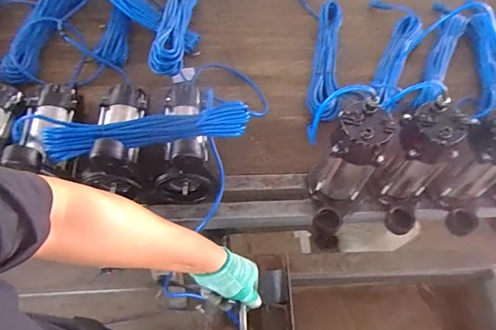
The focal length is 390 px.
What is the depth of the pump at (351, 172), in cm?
71.3
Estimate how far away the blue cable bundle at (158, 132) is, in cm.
69.5
